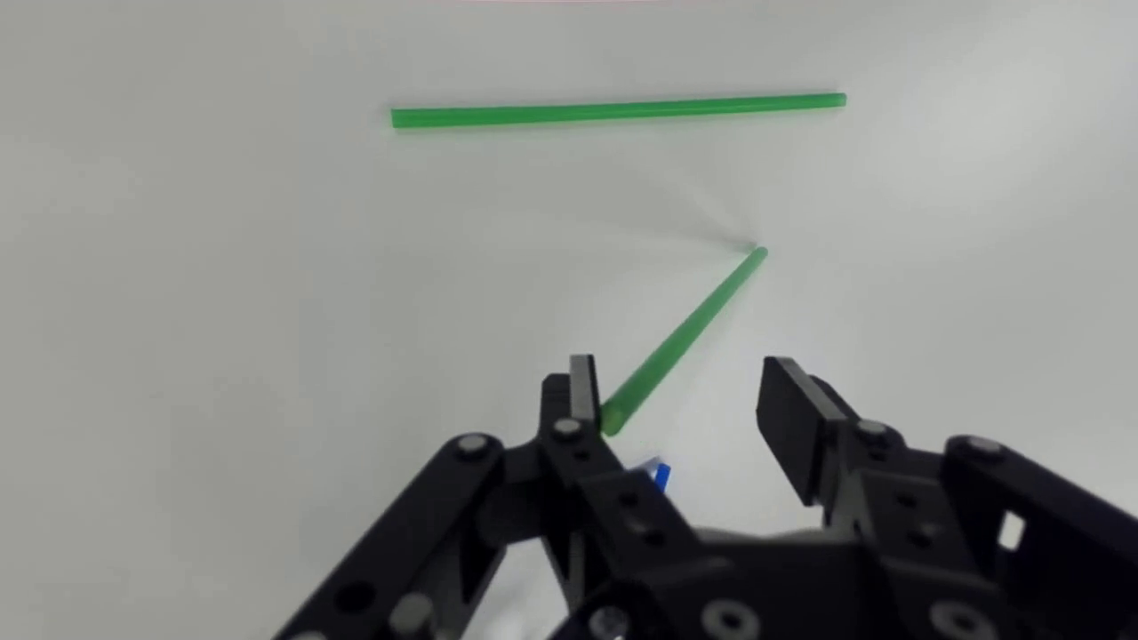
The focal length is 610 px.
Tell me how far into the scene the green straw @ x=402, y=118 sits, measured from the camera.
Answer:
278 mm
